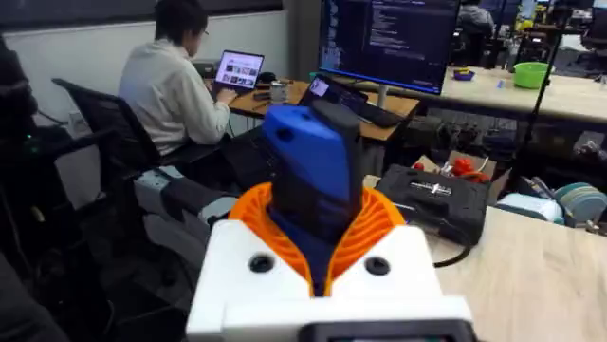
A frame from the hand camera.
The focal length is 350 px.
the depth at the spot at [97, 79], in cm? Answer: 207.9 cm
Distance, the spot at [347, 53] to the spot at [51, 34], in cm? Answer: 157.6 cm
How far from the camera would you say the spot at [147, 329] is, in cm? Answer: 153.9 cm
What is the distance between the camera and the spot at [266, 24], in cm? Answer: 324.5 cm
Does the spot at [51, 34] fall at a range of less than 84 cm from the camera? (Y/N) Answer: N
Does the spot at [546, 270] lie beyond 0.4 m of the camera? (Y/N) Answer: Y
